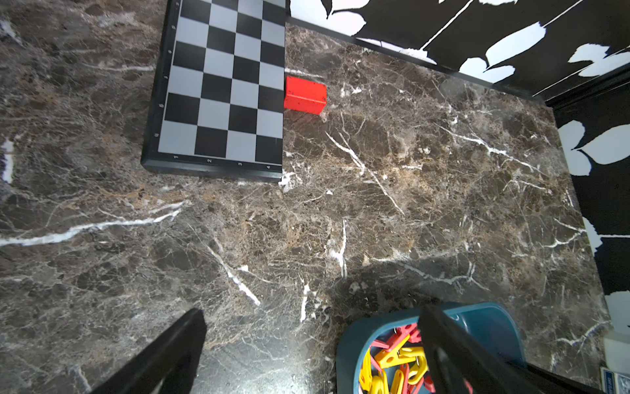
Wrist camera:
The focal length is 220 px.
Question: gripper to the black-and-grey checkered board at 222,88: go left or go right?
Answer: Left.

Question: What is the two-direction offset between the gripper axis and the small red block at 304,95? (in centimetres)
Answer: Left 0.6 centimetres, up 6.2 centimetres.

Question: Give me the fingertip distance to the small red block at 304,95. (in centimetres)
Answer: 26.4 centimetres.

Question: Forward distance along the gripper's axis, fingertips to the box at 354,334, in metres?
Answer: 0.090 metres.

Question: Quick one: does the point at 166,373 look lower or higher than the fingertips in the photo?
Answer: Lower.

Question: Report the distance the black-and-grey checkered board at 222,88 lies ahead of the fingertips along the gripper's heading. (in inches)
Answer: 8.6 inches.

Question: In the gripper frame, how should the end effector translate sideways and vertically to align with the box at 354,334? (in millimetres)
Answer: Right 50 millimetres, down 156 millimetres.

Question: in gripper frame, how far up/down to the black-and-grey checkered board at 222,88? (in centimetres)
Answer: Up 7.1 centimetres.

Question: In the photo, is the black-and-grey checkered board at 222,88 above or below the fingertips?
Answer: Above.

